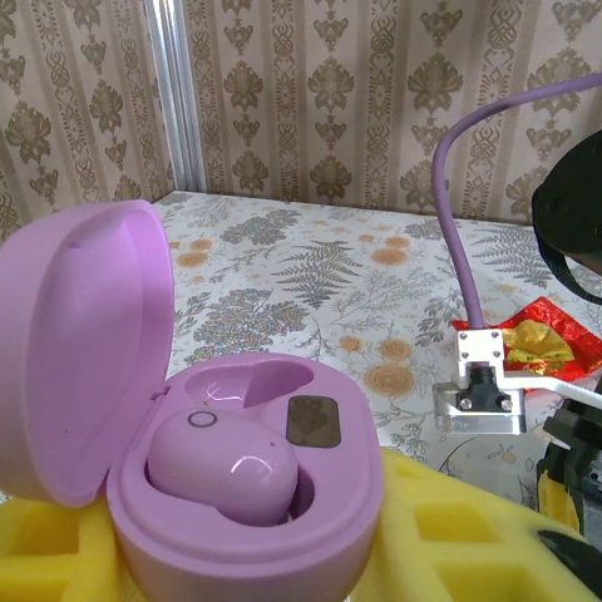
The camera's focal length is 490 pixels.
Reading the photo left to right like a line of English text, do you come to the purple charging case located at (72, 401) before or after the photo's centre? Before
With pixel columns counted from the left edge, is the purple charging case located at (72, 401)'s column minus the centre column positive or negative? Negative
